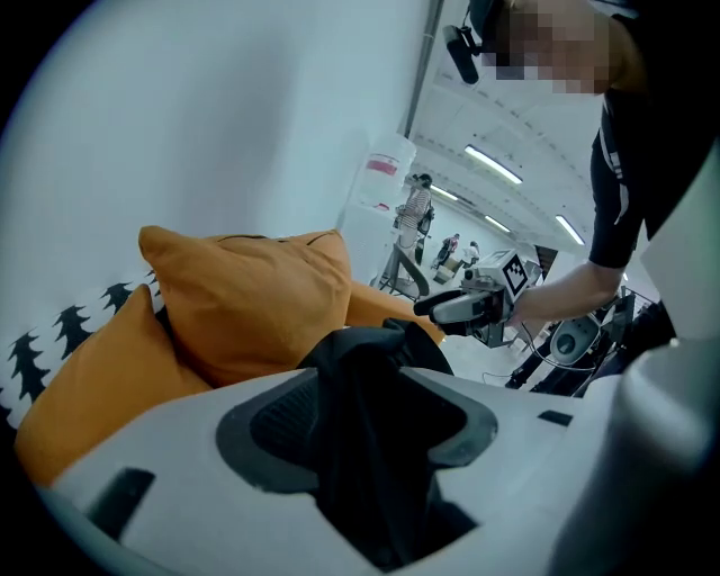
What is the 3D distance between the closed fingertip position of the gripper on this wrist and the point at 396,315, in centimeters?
53.5

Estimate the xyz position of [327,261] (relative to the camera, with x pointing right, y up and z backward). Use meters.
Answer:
(-0.073, 0.059, -0.381)

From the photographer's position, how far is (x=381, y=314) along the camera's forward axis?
630 millimetres

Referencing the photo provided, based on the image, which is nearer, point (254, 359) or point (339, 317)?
point (254, 359)

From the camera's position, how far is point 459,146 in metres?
2.531

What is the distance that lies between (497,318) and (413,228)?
2127 millimetres

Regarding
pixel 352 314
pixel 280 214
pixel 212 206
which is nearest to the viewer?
pixel 212 206

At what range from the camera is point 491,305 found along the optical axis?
0.227m

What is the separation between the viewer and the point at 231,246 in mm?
150

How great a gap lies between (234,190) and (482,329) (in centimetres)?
50.2

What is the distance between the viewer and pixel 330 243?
44.3cm

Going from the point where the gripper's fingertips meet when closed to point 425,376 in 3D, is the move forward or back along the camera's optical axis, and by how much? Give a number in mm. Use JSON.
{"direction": "back", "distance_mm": 30}

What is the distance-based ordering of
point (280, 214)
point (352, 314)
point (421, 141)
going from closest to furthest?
1. point (280, 214)
2. point (352, 314)
3. point (421, 141)

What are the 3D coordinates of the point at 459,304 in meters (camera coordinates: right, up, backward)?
(0.145, -0.025, -0.226)

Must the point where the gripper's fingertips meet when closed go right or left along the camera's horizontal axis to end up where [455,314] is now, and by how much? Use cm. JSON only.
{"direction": "right", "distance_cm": 13.1}

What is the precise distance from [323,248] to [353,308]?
296mm

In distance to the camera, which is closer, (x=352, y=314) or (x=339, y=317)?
(x=339, y=317)

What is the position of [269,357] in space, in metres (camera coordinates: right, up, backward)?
(-0.097, -0.075, -0.162)

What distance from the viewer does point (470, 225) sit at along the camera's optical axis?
4.402m

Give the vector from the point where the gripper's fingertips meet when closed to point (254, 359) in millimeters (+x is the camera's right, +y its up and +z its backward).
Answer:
(-112, -18, -35)

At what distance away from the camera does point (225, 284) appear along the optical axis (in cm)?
11.8

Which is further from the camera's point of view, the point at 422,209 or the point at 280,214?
the point at 422,209

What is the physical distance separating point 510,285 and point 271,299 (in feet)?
1.072

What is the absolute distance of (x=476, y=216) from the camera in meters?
4.297

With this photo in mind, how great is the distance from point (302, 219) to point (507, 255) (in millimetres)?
589

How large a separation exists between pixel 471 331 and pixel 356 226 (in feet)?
2.838

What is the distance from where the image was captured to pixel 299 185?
1.495ft
